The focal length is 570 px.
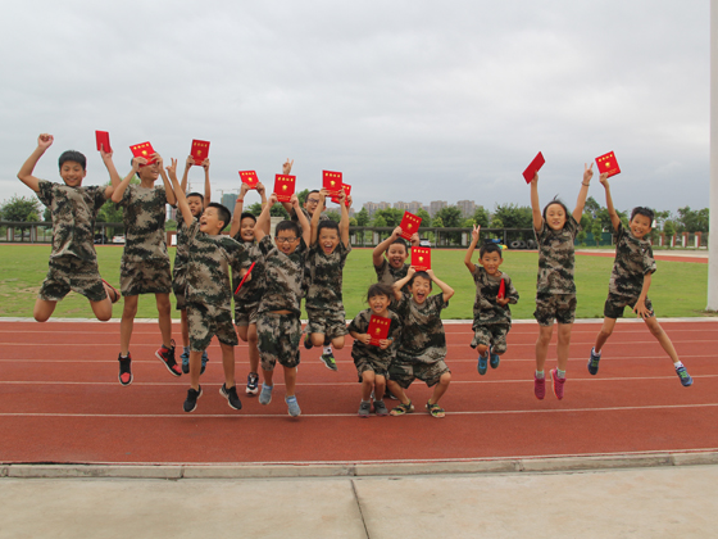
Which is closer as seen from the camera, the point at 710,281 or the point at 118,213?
the point at 710,281

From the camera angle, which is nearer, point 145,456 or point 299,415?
point 145,456

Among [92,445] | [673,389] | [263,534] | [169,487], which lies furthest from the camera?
[673,389]

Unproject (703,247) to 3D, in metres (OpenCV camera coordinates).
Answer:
(39.89, -2.60, 67.08)

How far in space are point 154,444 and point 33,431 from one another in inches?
45.7

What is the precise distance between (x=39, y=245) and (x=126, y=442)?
55.0 m

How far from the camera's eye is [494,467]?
4.09 metres

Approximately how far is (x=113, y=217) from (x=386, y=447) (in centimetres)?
7747

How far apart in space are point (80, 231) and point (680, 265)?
33.1 metres

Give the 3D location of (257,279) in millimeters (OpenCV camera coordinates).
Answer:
(-1027, 97, 5750)

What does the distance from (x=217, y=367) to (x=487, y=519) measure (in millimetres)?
4865

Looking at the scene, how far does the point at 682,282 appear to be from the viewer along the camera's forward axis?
20.8 meters

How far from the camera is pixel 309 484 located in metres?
3.78

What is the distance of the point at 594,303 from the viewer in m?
14.3

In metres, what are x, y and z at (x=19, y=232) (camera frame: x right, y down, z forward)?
(-42.32, -4.55, 70.84)

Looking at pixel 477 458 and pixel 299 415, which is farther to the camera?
pixel 299 415

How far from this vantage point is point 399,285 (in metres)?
5.29

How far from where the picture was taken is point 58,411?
5.41m

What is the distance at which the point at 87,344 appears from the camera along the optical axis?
874 cm

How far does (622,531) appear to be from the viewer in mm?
3144

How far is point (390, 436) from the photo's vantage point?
4770 millimetres

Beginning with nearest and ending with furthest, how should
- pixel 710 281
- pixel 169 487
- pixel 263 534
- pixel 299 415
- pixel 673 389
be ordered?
pixel 263 534
pixel 169 487
pixel 299 415
pixel 673 389
pixel 710 281

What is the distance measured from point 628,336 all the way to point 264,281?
7.18 m
